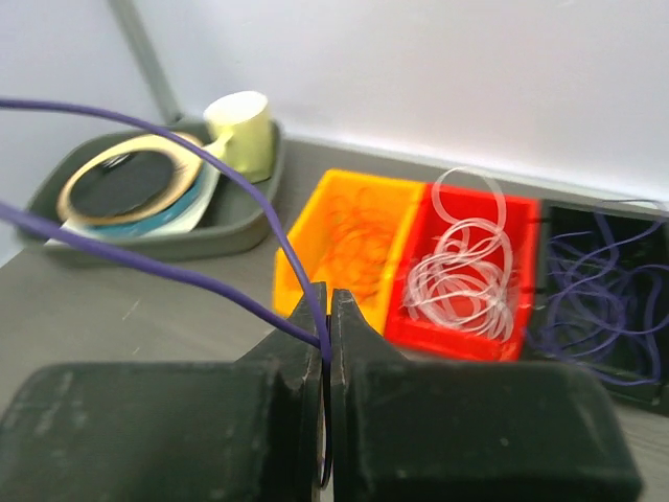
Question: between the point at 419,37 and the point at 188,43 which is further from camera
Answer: point at 188,43

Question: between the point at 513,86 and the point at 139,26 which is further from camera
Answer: point at 139,26

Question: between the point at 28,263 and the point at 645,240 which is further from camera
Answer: point at 28,263

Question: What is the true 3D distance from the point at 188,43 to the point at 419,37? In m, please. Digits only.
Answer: 0.410

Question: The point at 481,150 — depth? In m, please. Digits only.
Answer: 0.593

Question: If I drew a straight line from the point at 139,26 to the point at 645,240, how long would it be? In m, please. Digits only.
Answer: 0.813

